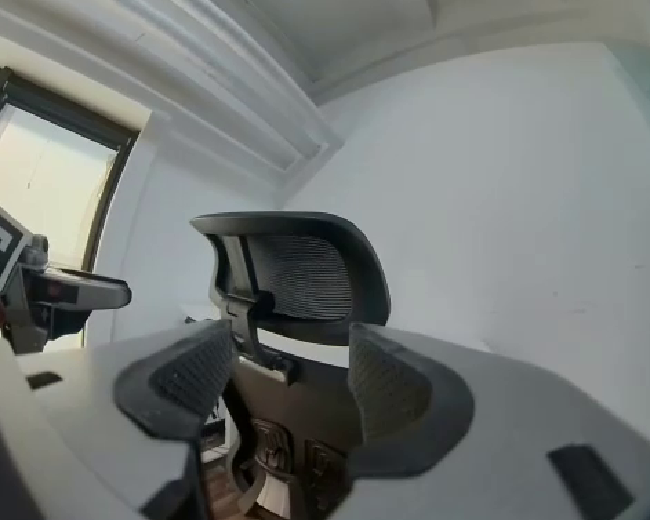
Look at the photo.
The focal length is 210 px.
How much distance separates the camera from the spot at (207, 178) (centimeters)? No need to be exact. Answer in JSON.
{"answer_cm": 100}
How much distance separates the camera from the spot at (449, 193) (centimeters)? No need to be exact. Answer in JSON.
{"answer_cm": 91}
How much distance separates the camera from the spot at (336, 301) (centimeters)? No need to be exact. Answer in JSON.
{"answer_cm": 26}
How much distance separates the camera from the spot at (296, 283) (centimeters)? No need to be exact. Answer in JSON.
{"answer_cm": 26}
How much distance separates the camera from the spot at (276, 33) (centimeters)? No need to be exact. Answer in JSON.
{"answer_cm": 117}
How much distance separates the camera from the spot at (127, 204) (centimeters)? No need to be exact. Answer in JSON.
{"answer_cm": 63}
